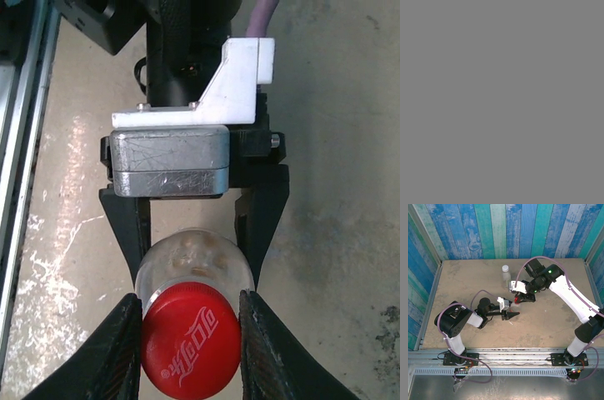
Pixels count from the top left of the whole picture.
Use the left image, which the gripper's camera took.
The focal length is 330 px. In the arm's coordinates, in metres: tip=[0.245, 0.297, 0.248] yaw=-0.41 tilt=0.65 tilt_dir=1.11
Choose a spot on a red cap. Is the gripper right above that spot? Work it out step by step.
Red cap: at (191, 340)
Going straight down, the gripper lands at: (192, 309)
Offset right in the picture ≈ 0.000 m
Offset up in the picture ≈ -0.008 m
Picture right, in the arm's axes = (cos(yaw), sin(yaw)) = (cos(-0.41), sin(-0.41)) = (0.917, -0.399)
Picture up, in the arm's axes = (-sin(yaw), cos(yaw)) = (0.399, 0.917)
Move = offset right × picture right + offset up × picture up = 0.000 × (0.917, -0.399) + (-0.008) × (0.399, 0.917) = (-0.003, -0.007) m
New position = tip + move = (0.245, 0.297) + (-0.003, -0.007) = (0.242, 0.290) m
Length of the move = √((-0.003)² + (-0.007)²) = 0.008 m
Lined up (within 0.02 m)? 0.008 < 0.02, so yes
